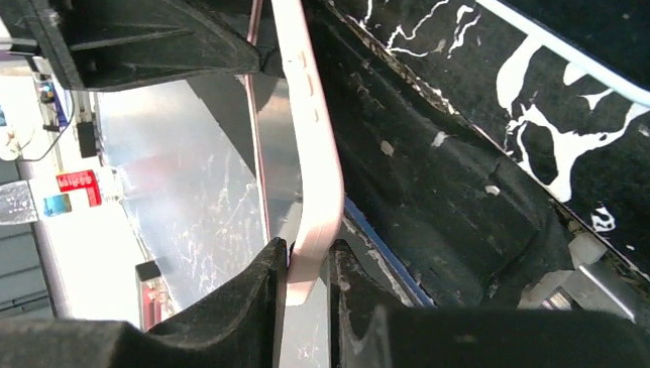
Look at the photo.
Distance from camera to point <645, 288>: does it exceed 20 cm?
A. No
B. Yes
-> A
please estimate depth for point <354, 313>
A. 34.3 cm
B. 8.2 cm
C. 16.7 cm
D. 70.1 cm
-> B
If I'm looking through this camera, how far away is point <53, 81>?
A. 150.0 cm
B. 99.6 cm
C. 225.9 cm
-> B
